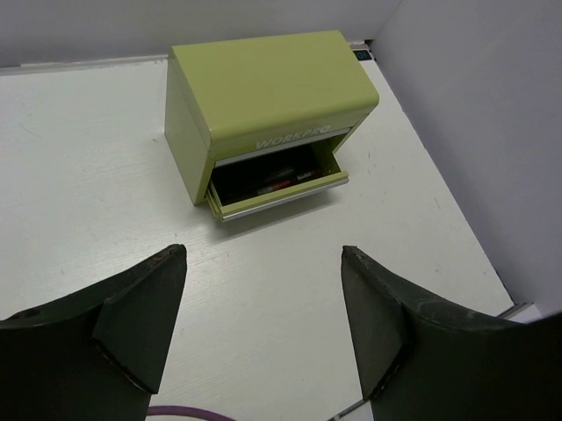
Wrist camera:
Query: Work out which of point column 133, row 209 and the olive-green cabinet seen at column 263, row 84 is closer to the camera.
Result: Looks like the olive-green cabinet seen at column 263, row 84.
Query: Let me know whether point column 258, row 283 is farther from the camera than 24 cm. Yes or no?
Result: yes
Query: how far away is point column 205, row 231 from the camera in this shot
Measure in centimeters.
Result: It's about 57.4 cm away.
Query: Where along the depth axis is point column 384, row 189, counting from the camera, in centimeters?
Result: Its depth is about 72.5 cm.
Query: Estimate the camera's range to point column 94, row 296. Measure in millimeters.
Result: The depth is 87 mm.
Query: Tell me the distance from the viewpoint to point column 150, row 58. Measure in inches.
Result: Somewhere near 26.3 in.
